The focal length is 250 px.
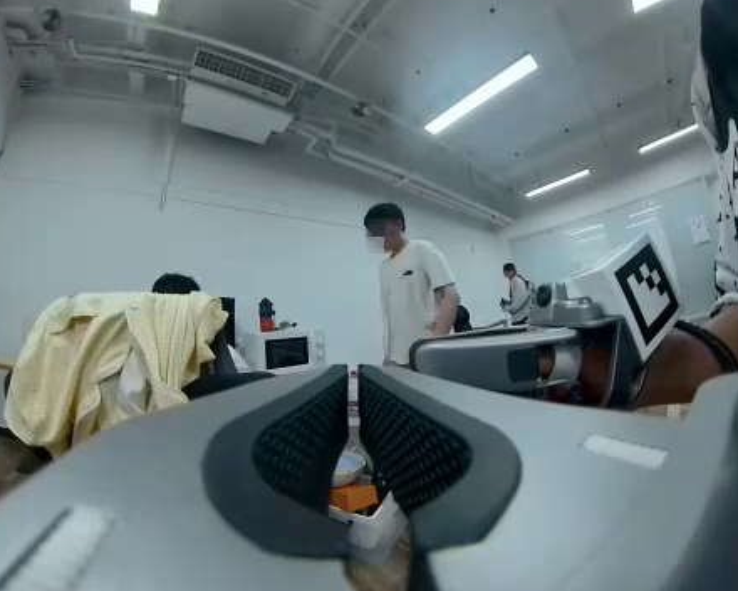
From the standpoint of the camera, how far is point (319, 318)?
2.707 meters

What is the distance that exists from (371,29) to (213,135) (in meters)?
1.908

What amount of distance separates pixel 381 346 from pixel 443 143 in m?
2.753

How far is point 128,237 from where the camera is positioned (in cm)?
155.9

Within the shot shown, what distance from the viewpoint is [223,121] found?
5.749 ft

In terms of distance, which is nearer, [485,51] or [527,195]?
[485,51]

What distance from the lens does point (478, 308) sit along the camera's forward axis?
4823 mm

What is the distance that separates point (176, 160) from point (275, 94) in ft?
3.763

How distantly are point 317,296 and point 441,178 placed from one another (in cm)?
279.6

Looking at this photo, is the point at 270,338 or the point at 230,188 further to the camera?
the point at 230,188

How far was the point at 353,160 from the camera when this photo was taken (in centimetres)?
255.8

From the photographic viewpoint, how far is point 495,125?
121.65 inches

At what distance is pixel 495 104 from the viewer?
2679 millimetres

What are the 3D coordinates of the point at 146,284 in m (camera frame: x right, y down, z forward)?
(-1.818, -0.005, 1.673)

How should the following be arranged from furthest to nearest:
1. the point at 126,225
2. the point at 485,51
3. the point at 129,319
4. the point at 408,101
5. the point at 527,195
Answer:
1. the point at 527,195
2. the point at 408,101
3. the point at 485,51
4. the point at 126,225
5. the point at 129,319

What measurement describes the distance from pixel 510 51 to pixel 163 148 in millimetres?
3792

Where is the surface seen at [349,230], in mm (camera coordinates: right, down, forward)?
(-236, -788, 3013)

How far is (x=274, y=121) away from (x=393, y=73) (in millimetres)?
1438

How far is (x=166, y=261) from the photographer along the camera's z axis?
1.780m

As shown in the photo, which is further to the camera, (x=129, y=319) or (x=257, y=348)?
(x=257, y=348)

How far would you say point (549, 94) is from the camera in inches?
95.65

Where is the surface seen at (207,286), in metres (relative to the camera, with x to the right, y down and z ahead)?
(-1.422, -0.034, 2.003)

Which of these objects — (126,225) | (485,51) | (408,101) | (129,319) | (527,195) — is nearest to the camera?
(129,319)
